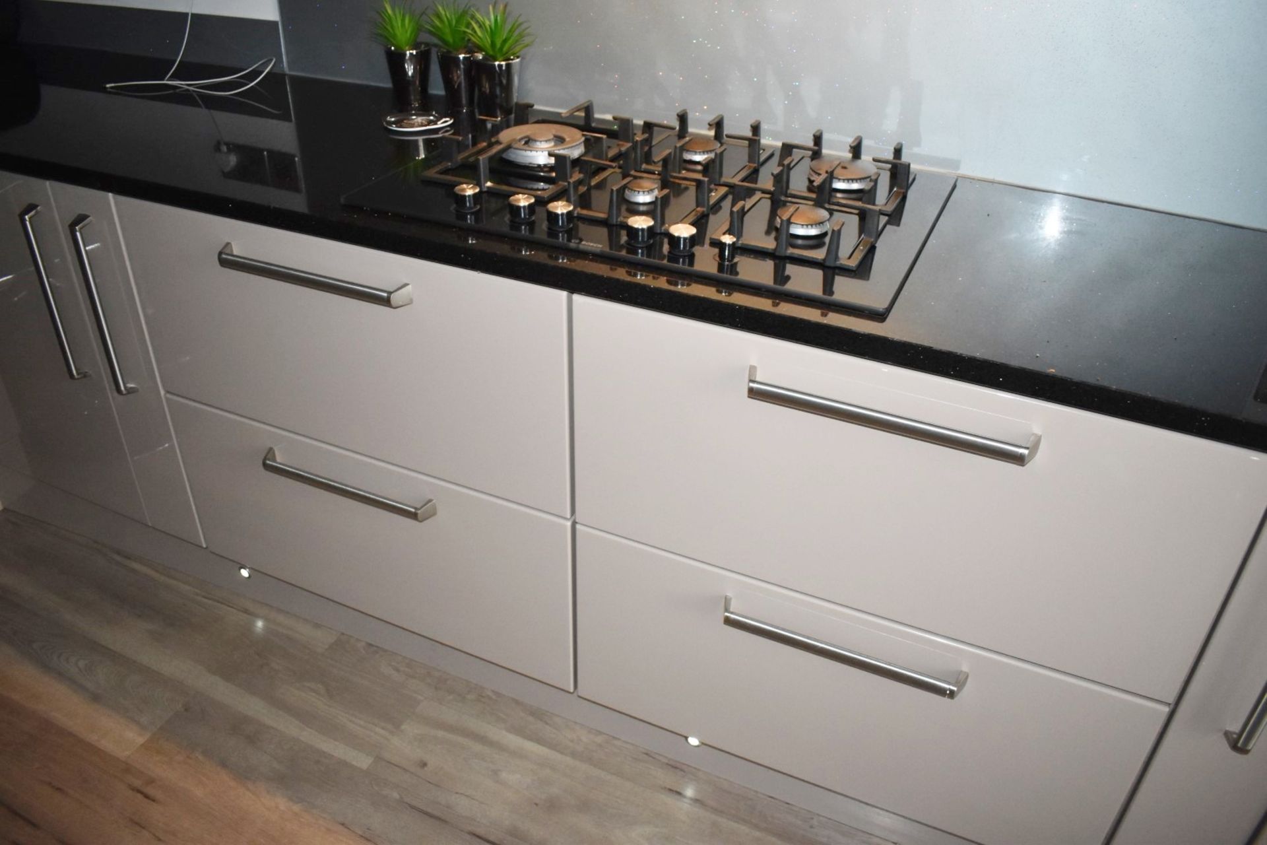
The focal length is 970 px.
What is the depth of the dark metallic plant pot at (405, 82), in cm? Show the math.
Edge pixels: (418, 43), (417, 111)
Real size ≈ 12.1 cm
Apparent size = √((418 - 417)² + (111 - 43)²) = 68 px
Distance = focal length × real size / apparent size = 970 × 12.1 / 68 = 172.6 cm
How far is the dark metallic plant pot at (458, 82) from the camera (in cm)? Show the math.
Edge pixels: (454, 52), (458, 114)
Real size ≈ 10.9 cm
Apparent size = √((458 - 454)² + (114 - 52)²) = 62 px
Distance = focal length × real size / apparent size = 970 × 10.9 / 62 = 170.5 cm
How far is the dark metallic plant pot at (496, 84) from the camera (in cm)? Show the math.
Edge pixels: (496, 60), (496, 120)
Real size ≈ 10.2 cm
Apparent size = 120 - 60 = 60 px
Distance = focal length × real size / apparent size = 970 × 10.2 / 60 = 164.9 cm
